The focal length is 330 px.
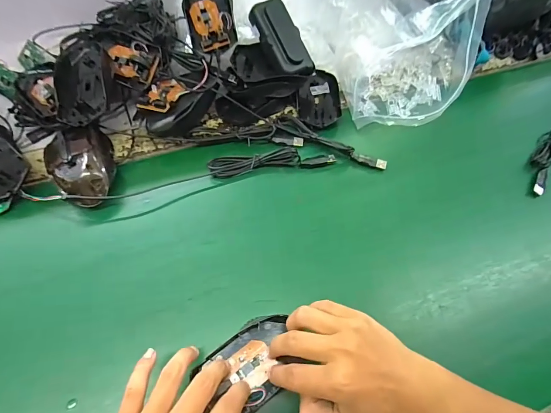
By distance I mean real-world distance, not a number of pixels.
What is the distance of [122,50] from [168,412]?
415 mm

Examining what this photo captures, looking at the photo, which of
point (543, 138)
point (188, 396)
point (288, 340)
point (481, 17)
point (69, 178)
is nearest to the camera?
point (188, 396)

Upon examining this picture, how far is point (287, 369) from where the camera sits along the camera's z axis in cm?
25.7

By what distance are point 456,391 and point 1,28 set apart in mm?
790

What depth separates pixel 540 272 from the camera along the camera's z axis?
1.221 ft

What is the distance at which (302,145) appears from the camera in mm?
434

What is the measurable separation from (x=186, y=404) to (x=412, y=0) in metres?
0.577

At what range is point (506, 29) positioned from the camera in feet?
1.779

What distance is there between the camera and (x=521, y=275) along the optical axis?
36.2 cm

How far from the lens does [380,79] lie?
1.655 ft

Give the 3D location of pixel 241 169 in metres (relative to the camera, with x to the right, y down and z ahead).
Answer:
(-0.042, -0.046, 0.404)

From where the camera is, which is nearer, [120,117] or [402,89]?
[120,117]

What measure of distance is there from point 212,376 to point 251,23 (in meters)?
0.425

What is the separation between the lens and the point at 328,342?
9.80 inches

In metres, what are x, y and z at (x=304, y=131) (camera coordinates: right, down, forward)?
(0.038, -0.099, 0.430)

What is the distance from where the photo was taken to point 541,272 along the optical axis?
373 millimetres

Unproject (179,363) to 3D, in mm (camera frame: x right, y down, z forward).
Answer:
(-75, 122, 253)

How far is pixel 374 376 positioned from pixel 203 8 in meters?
0.464

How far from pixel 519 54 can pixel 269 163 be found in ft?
1.570

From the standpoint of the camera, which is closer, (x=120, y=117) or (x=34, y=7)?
(x=120, y=117)

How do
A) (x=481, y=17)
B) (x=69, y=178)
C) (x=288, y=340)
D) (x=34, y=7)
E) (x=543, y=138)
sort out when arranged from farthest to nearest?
(x=34, y=7) → (x=543, y=138) → (x=481, y=17) → (x=69, y=178) → (x=288, y=340)

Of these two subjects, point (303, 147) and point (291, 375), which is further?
point (303, 147)

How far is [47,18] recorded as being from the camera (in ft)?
1.929
